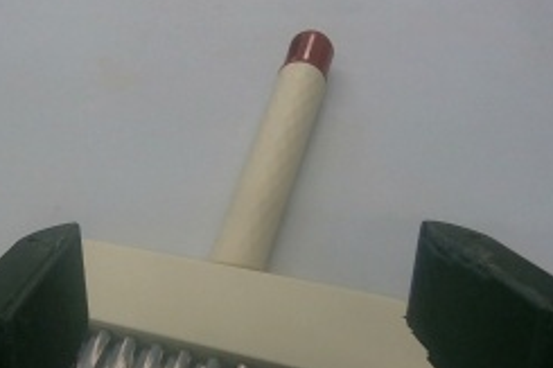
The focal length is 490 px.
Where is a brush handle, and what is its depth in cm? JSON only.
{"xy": [256, 213], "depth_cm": 20.3}
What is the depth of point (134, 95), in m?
0.262
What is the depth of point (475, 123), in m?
0.221
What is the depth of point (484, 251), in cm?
8.5
